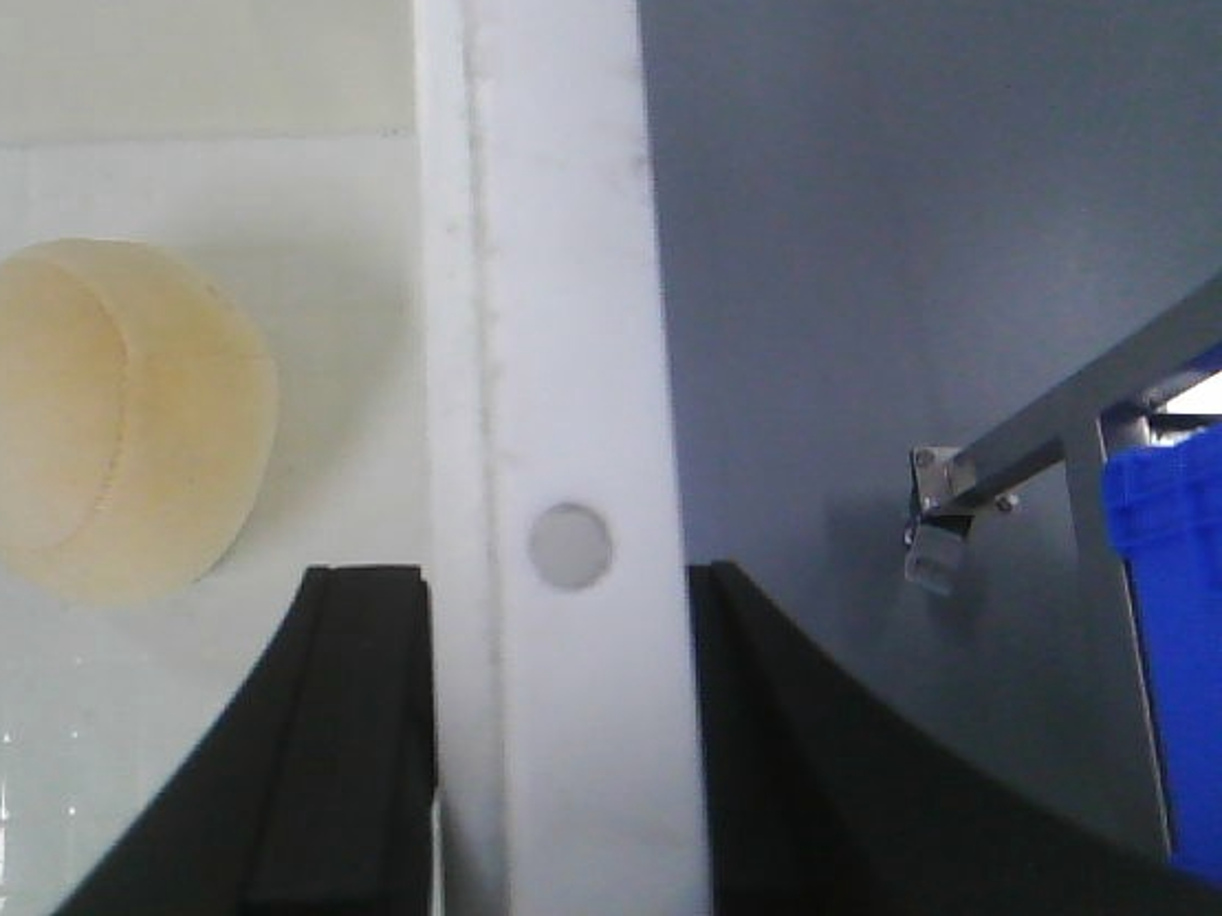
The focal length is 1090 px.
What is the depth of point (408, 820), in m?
0.083
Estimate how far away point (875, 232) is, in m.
1.232
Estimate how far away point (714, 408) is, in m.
1.185
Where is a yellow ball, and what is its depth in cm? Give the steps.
Position in the image: (102, 417)
Edges: (4, 560), (196, 273)
Apparent size = √((196 - 4)² + (560 - 273)²) = 345 px
Physical size ≈ 8.4 cm
Depth = focal length × physical size / apparent size = 1090 × 8.4 / 345 = 26.5 cm
